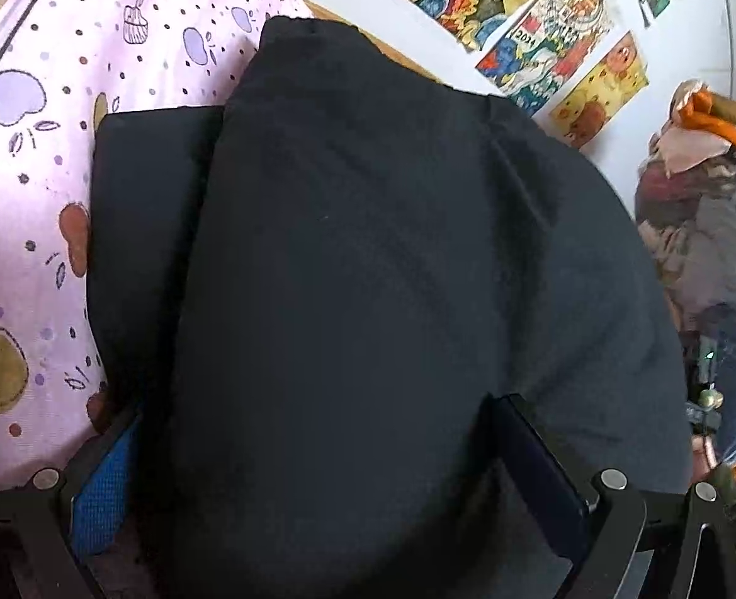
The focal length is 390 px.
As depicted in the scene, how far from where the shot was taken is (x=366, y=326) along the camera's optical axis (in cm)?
9.4

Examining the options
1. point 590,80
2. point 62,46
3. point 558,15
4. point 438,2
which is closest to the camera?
point 62,46

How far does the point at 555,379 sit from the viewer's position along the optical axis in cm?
12.1

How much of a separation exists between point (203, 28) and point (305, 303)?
0.151 metres

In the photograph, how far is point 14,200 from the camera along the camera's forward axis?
0.189 feet

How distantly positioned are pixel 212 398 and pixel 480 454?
0.248 ft

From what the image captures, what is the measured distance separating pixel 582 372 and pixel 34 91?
19.1 cm

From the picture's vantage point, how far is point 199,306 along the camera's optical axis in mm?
89

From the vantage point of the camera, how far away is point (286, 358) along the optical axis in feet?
0.278

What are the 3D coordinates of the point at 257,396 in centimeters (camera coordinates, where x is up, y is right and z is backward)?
(-2.2, -2.4, -8.1)

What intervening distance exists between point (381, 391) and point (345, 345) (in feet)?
0.048

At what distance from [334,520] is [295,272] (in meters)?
0.059

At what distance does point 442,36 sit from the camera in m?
0.580

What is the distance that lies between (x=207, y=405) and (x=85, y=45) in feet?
0.372

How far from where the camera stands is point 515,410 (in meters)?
0.100

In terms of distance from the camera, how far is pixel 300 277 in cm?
9.1

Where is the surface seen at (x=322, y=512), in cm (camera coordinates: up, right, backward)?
(-4.8, -0.9, -7.8)

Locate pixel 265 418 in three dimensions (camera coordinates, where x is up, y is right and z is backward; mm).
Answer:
(-26, -22, -80)

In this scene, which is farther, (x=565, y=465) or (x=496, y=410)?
(x=496, y=410)

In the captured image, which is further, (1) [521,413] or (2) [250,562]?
(1) [521,413]

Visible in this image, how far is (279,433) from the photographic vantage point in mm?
80

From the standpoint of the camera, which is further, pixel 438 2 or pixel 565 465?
pixel 438 2

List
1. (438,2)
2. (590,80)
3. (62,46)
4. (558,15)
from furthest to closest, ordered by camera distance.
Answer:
(590,80), (558,15), (438,2), (62,46)
